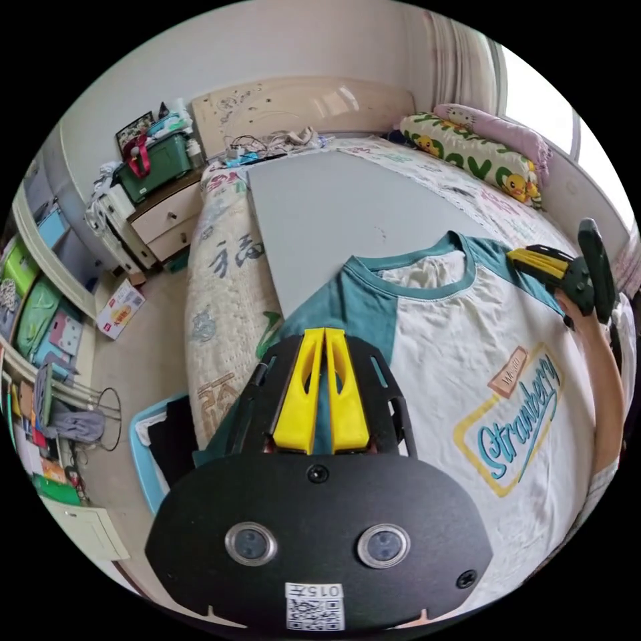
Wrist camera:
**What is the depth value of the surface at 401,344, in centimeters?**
21.3 cm

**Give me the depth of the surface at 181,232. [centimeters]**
106.0 cm

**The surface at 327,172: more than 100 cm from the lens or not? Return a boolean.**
False

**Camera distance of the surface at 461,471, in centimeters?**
13.3 cm

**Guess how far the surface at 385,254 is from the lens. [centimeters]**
29.5 cm

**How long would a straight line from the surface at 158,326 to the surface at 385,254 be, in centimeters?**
143.0 cm

